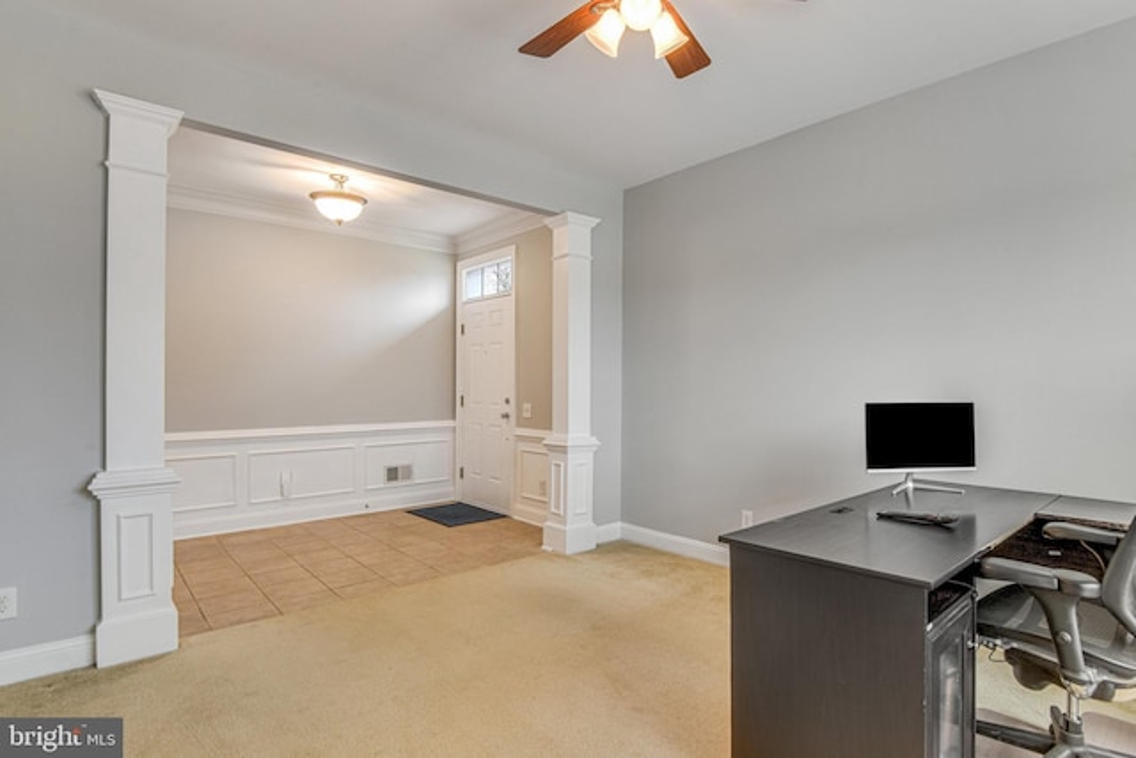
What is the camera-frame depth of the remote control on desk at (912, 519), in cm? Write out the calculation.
Opposite edges: (875, 514), (958, 521)
Physical size parallel to the image plane ~ 29.7 cm
Size in pixels = sqrt((958 - 875)**2 + (521 - 514)**2) = 83 px
Focal length ~ 590 px
Distance from the camera = focal length * physical size / size in pixels = 590 * 29.7 / 83 = 211.1 cm
